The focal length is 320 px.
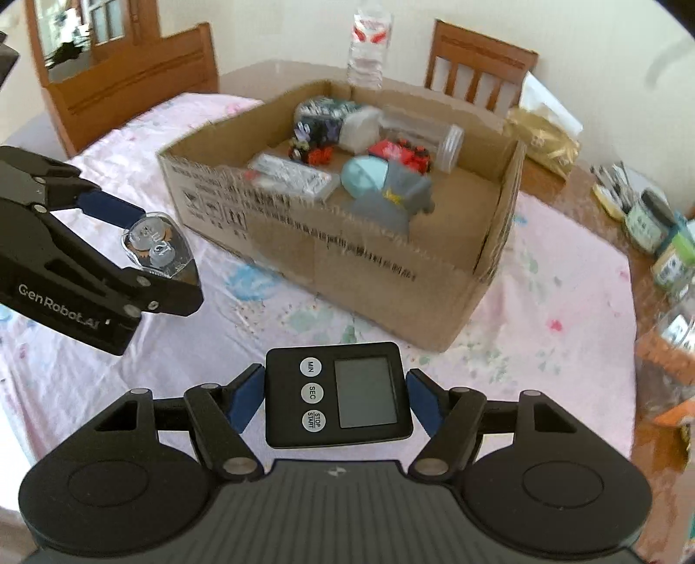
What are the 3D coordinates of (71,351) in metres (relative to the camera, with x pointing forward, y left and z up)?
(0.184, 0.204, -0.041)

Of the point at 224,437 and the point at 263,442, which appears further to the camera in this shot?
the point at 263,442

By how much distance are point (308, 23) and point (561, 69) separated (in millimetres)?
1034

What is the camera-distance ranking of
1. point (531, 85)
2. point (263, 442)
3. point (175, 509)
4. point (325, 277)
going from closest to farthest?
1. point (175, 509)
2. point (263, 442)
3. point (325, 277)
4. point (531, 85)

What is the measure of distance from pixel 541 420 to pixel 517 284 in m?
0.203

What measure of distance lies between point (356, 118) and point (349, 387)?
0.873 ft

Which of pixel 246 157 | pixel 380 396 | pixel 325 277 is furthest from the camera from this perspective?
pixel 246 157

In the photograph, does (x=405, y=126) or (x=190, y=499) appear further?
(x=405, y=126)

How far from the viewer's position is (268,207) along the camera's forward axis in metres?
0.182

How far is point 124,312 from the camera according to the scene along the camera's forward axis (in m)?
0.095

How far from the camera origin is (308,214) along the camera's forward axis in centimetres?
17.0

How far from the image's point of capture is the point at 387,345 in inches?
5.78

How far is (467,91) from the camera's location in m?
0.937

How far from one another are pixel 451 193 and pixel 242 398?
27.9 cm

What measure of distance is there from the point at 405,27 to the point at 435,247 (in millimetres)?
1186

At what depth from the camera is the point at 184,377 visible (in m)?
0.185

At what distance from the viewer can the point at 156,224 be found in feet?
0.611

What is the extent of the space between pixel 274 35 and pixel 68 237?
1575mm

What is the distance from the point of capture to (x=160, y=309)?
0.135m

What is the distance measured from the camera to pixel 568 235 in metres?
0.297

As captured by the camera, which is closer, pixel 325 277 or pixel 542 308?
pixel 325 277

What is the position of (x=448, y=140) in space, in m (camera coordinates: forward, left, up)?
(0.279, -0.111, 0.155)

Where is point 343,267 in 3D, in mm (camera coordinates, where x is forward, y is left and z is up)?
(185, -4, 18)
